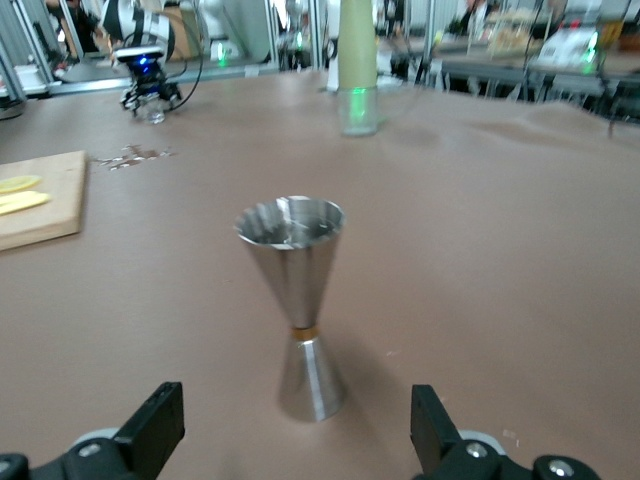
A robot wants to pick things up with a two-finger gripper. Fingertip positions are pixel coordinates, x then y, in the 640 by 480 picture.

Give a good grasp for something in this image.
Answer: [[222, 272], [364, 254]]

